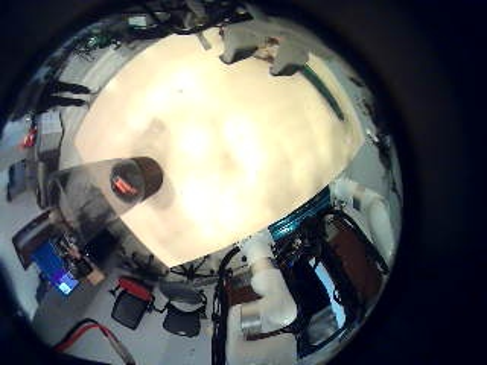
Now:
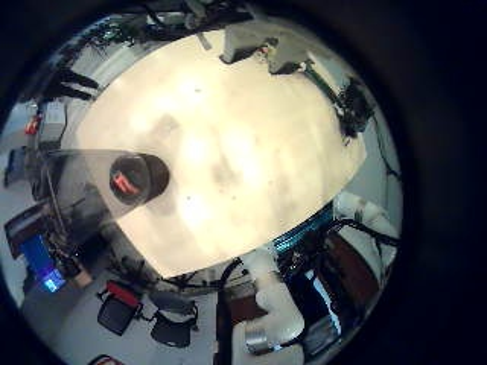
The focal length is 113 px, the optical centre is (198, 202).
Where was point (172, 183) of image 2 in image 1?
[167, 180]
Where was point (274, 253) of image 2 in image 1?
[270, 239]
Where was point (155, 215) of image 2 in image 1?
[154, 209]
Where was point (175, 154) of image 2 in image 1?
[166, 154]
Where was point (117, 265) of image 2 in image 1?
[128, 261]
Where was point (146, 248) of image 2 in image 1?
[151, 241]
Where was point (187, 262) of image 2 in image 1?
[188, 250]
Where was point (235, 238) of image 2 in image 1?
[228, 226]
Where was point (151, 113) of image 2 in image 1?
[140, 118]
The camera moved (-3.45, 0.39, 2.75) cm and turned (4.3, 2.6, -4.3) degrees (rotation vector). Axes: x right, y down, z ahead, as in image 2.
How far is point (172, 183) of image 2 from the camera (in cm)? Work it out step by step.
Same point in image 1: (167, 180)
Lens distortion: small
Without the rotation = (167, 180) rotated by (-4.3, -2.6, 4.3) degrees = (163, 186)
Parallax in x = 163 - 172 = -9 px, too small to triangulate
Depth ≈ 29.2 cm
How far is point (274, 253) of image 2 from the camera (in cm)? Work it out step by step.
Same point in image 1: (270, 239)
Lens distortion: too large to triangulate
Depth ≈ 36.3 cm
